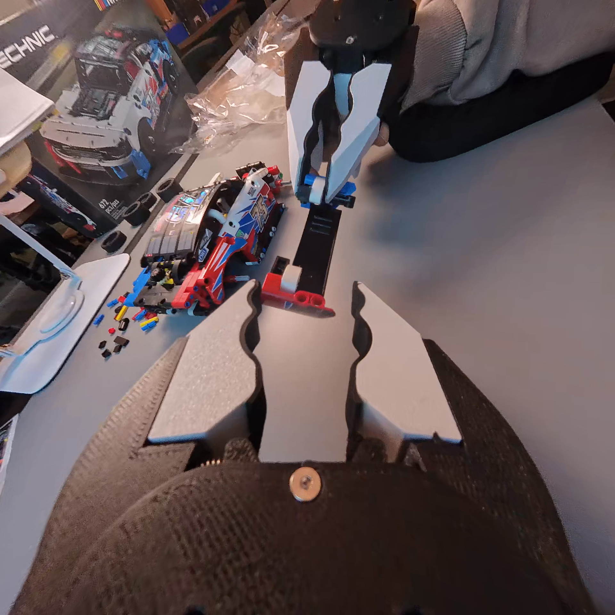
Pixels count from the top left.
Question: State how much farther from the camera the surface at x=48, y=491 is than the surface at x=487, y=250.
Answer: 3.5 centimetres

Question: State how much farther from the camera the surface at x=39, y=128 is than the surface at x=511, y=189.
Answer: 19.9 centimetres

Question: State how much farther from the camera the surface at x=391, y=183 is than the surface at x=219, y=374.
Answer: 19.3 centimetres

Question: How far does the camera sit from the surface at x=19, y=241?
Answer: 148.6 centimetres

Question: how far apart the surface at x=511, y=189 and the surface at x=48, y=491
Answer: 46.9 centimetres

